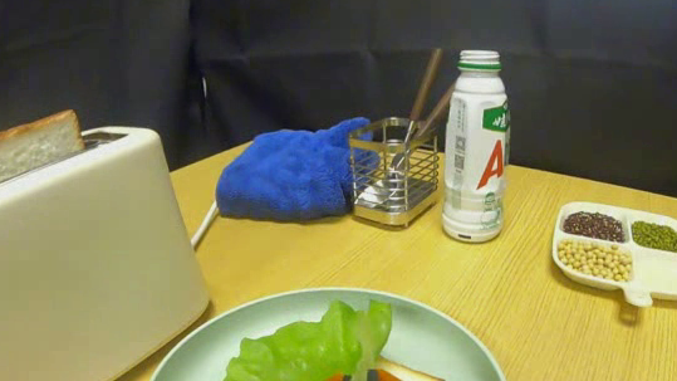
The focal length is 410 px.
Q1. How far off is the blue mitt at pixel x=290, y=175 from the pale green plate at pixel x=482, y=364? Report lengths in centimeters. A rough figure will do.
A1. around 32 cm

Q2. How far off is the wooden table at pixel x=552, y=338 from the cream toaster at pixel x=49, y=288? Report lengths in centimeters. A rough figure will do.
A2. around 33 cm

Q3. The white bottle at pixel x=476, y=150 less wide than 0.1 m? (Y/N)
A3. Y

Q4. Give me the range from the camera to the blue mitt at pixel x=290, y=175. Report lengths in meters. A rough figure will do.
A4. around 0.45 m

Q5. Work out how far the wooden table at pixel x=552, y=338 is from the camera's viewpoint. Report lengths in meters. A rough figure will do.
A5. around 0.27 m

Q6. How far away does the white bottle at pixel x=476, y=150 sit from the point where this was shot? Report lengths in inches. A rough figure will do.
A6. around 14 in

